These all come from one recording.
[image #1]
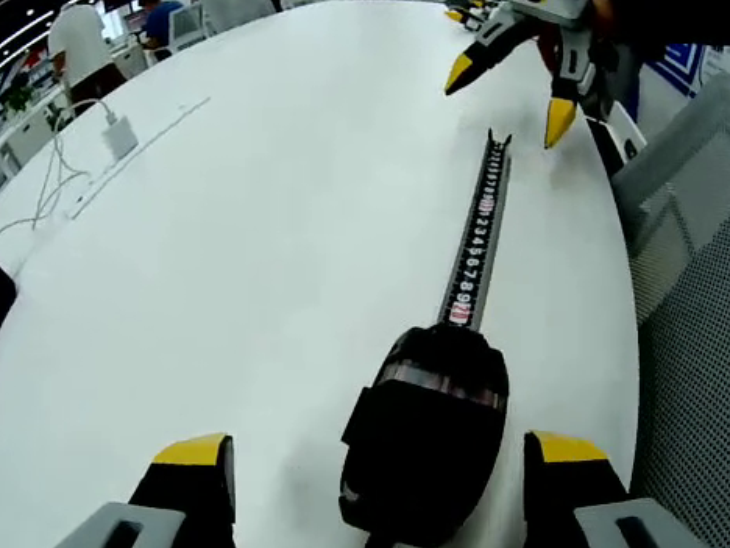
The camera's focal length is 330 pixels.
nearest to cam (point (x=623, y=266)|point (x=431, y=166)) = point (x=623, y=266)
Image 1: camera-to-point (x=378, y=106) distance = 13.7 inches
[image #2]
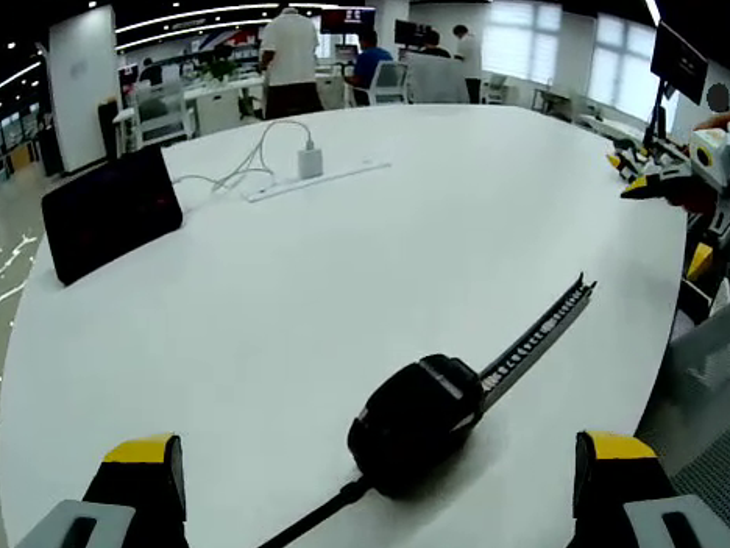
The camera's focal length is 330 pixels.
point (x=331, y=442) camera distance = 8.4 inches
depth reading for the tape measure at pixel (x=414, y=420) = 6.1 inches
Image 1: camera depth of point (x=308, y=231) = 9.3 inches
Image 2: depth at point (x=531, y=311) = 11.8 inches
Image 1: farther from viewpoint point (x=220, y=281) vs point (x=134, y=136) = point (x=134, y=136)
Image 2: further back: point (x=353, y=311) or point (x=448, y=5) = point (x=448, y=5)
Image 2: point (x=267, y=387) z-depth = 9.8 inches
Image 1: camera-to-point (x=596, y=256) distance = 8.0 inches
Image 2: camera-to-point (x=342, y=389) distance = 9.7 inches
